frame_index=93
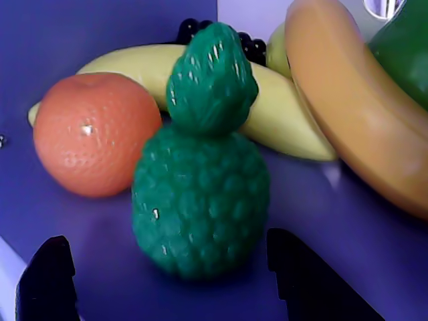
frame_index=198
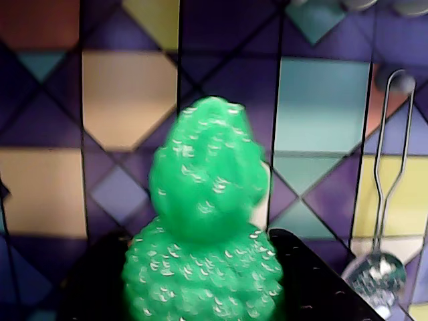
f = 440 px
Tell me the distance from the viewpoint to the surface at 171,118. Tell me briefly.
The surface at 171,118 sits about 9.4 in away.
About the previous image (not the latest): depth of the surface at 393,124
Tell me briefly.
The surface at 393,124 sits about 6.1 in away.
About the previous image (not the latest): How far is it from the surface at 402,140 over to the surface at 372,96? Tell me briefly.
Close to 0.8 in.
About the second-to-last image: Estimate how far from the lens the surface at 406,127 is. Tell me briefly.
The surface at 406,127 sits about 6.1 in away.
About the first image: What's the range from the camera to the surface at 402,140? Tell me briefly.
Estimated at 6.1 in.
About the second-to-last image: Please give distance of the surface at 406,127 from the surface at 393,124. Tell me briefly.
roughly 0.2 in
